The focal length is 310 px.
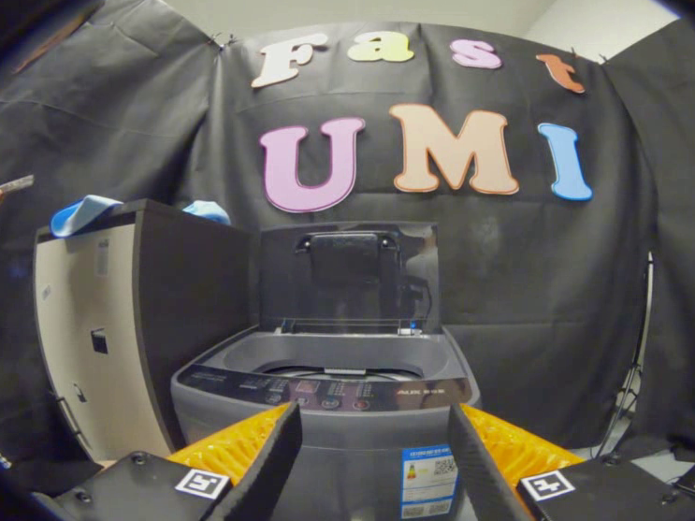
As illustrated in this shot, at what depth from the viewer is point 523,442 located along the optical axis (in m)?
0.08

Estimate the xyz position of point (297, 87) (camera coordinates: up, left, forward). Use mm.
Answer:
(615, 171, 798)

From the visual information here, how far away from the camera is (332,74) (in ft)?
2.58

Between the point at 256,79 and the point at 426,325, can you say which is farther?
the point at 256,79

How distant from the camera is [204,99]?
836 millimetres

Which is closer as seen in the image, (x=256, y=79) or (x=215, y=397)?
(x=215, y=397)

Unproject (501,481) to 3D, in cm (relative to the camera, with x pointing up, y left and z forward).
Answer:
(-7.6, -4.4, 6.0)

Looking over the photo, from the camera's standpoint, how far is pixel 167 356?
33.8cm

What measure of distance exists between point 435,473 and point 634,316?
880mm

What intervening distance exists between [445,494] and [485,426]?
0.874ft

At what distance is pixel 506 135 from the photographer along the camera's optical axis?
69.1 cm

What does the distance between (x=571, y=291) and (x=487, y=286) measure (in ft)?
0.83

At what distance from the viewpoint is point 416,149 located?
703 millimetres

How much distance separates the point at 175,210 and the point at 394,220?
0.50 m

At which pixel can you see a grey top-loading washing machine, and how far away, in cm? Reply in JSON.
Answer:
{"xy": [340, 463], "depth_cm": 25.0}

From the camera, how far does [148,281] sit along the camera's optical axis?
0.32m

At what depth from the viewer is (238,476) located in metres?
0.07
